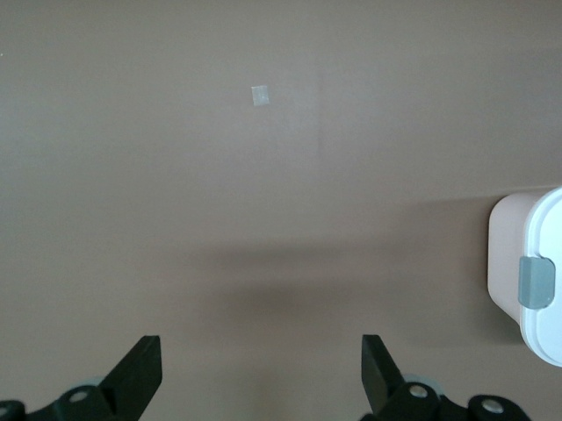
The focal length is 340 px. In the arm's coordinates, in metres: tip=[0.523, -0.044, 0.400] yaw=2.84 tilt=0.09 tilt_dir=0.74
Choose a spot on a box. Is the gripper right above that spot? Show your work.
Box: at (535, 281)
Spot straight below the gripper: (288, 211)
Error right in the picture ≈ 0.312 m
Error up in the picture ≈ -0.071 m
Picture right, in the arm's axes = (cos(yaw), sin(yaw)) = (cos(2.84), sin(2.84)) = (-0.955, 0.297)
Picture up, in the arm's axes = (-sin(yaw), cos(yaw)) = (-0.297, -0.955)
Move = error right × picture right + error up × picture up = 0.312 × (-0.955, 0.297) + (-0.071) × (-0.297, -0.955) = (-0.277, 0.160) m
Goal = tip + move = (0.523, -0.044) + (-0.277, 0.160) = (0.246, 0.116) m
Length of the move = √((-0.277)² + 0.160²) = 0.320 m
Lined up (within 0.02 m)? 0.320 ≥ 0.02, so no
